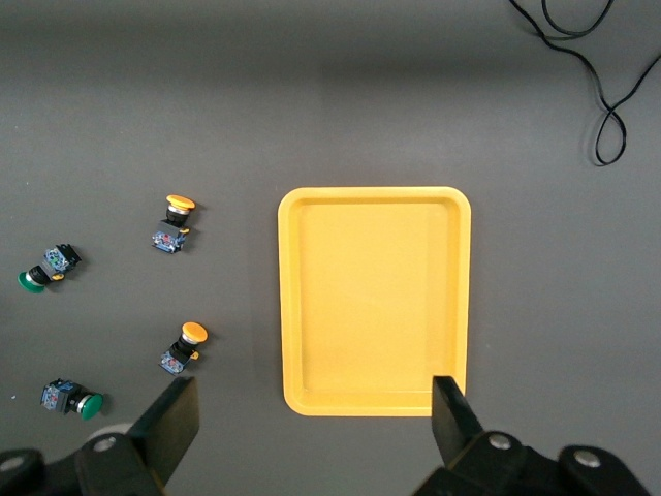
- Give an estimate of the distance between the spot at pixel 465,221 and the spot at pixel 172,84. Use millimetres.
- 455 millimeters
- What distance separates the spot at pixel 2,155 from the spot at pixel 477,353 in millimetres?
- 768 millimeters
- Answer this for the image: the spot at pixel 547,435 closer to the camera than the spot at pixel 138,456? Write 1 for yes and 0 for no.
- 0
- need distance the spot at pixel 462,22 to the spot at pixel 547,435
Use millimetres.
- 620 millimeters
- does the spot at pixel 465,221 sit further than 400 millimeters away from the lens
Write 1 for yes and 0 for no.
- 1
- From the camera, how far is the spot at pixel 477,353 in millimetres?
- 597 millimeters
